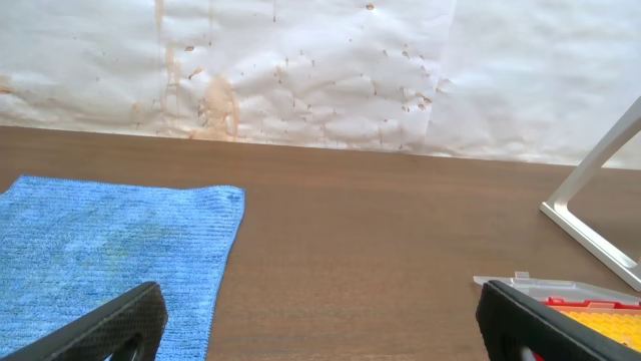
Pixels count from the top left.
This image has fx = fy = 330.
Please say distance from gripper finger tip until the cloth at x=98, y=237. Report lengths in centimeters. approx. 34.7 cm
